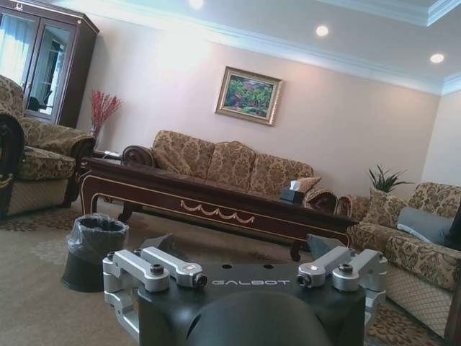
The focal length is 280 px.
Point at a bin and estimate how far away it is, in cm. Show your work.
Location: (92, 251)
Edge pixels: (75, 290), (107, 215)
Size in the image = √((107 − 75)² + (290 − 215)²) = 82 px
Real size ≈ 35.3 cm
Distance = focal length × real size / size in the image = 280 × 35.3 / 82 = 120.5 cm
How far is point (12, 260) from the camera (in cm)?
128.3
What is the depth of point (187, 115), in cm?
384.6
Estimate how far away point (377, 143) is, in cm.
387.8
